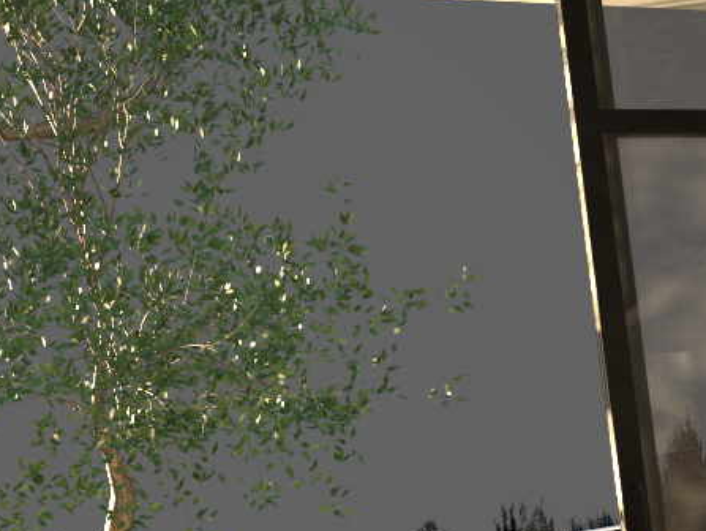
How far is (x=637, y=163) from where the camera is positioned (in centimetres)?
401

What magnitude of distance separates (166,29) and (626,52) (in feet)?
13.7

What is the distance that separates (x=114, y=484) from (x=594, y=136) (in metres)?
5.88

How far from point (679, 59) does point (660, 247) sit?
1.87 feet

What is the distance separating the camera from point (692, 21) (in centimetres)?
419

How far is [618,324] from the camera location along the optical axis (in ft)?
12.7

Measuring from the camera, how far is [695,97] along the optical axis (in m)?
4.15

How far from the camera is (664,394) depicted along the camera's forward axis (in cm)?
393

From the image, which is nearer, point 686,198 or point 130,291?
point 686,198

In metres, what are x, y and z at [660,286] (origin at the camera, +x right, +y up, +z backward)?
(0.88, -0.06, -3.98)

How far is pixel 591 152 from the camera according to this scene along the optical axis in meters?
3.93

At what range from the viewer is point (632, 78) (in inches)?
159

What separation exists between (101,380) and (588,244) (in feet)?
9.92

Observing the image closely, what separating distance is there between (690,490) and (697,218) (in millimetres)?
787

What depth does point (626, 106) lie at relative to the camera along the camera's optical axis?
4.02 metres

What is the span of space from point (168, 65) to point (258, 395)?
197cm

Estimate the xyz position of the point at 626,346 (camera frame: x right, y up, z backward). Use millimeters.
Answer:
(760, -228, -3885)

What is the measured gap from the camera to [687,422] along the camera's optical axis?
3.95 metres

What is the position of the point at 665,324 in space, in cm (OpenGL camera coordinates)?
(89, -17, -397)
